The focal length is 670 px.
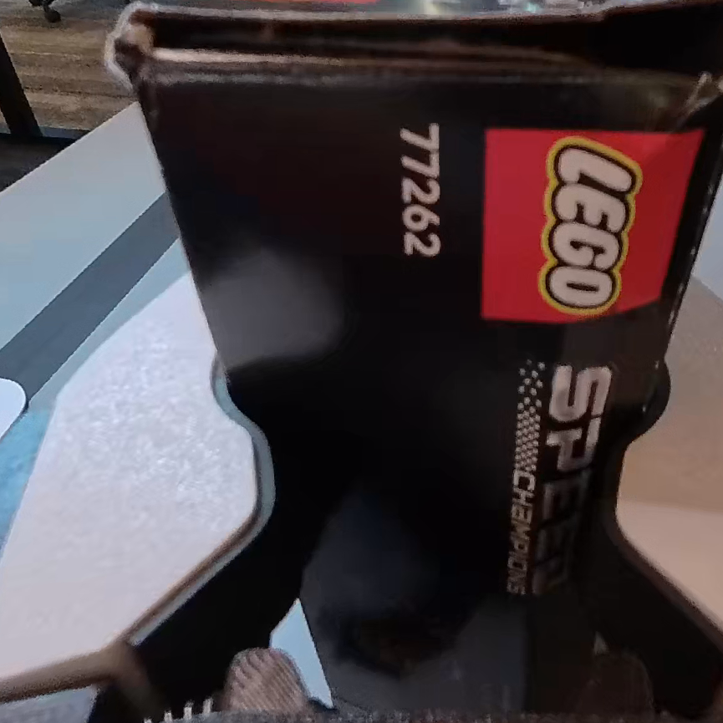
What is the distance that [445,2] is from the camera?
5.8 cm

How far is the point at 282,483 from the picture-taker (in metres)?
0.10

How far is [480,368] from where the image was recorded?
0.244ft

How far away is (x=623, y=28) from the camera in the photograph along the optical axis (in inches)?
2.06

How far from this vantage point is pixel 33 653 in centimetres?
6.7

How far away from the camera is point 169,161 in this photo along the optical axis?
6.8 cm

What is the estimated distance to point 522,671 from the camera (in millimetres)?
108

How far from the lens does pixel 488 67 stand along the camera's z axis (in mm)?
55

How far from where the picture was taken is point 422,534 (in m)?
0.10
